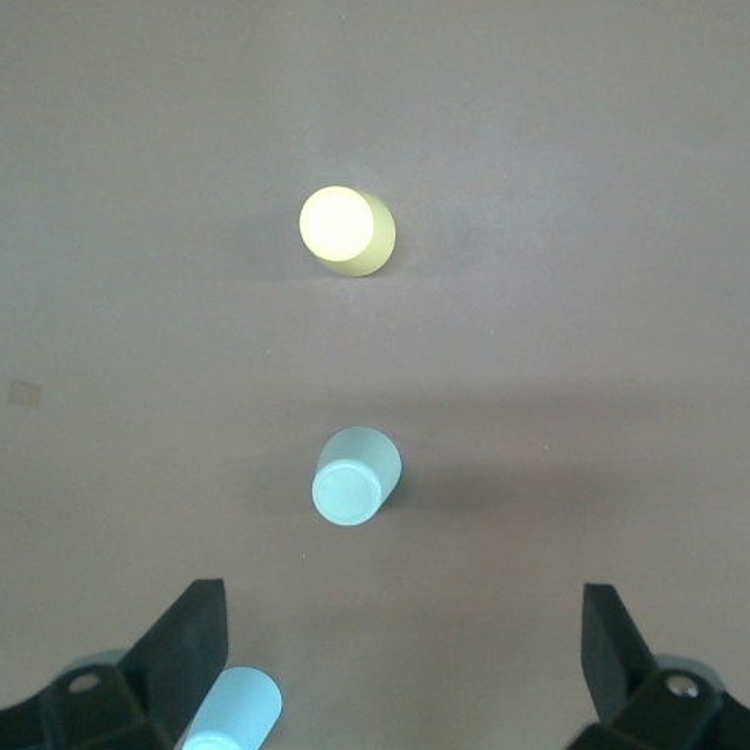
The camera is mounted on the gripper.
Prompt: What depth does the camera see the yellow cup @ <347, 228> at?
Response: 45.9 cm from the camera.

Prompt: How far would my fingertips travel in a straight line to get to the green cup @ <357, 477>?
Response: About 32.8 cm straight-line.

Prompt: alignment move for the yellow cup @ <347, 228>?
Response: Needs 6.4 cm to the left and 13.7 cm up to point at the yellow cup @ <347, 228>.

